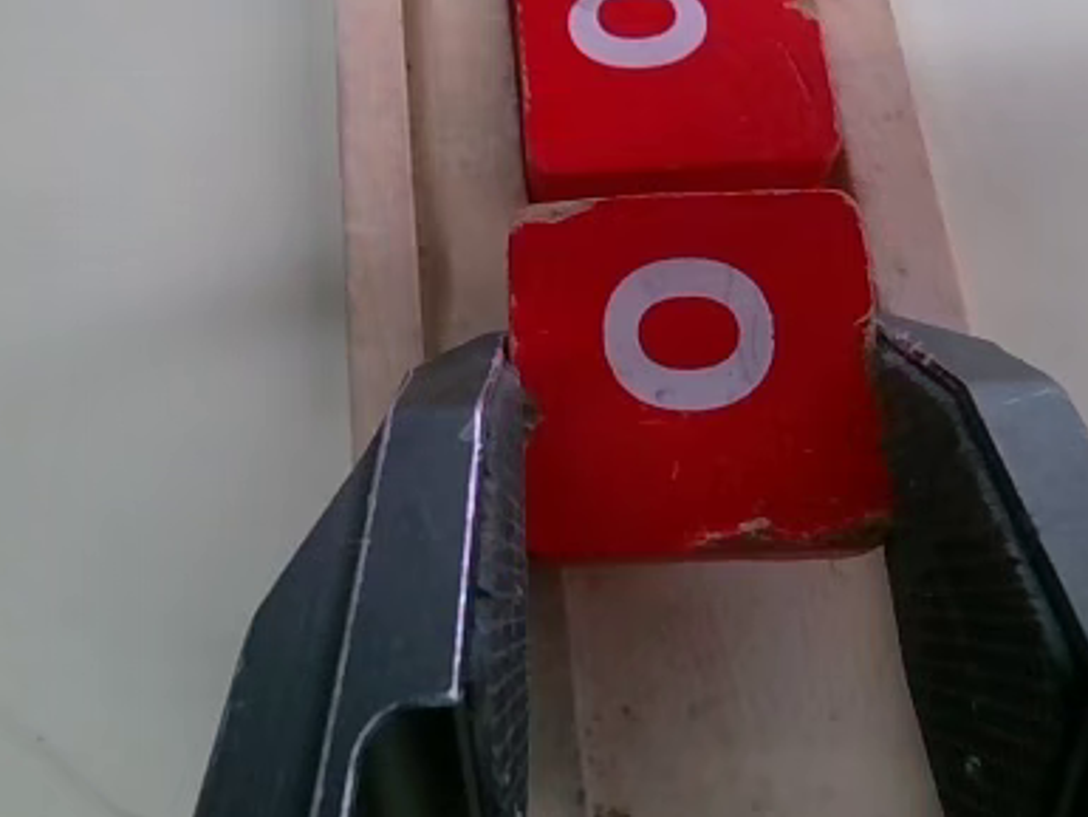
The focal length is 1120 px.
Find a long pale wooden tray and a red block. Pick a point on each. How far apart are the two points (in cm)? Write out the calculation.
Long pale wooden tray: at (730, 778), depth ≈ 9.4 cm
Red block: at (688, 329), depth ≈ 9.4 cm
Difference across the image ≈ 3.8 cm
Depth difference = 9.4 - 9.4 = 0.0 cm
Total distance = √(difference across the image² + depth difference²) = √(3.8² + 0.0²) = 3.8 cm
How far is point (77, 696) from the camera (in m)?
0.098
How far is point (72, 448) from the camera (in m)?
0.105
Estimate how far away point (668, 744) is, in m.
0.095
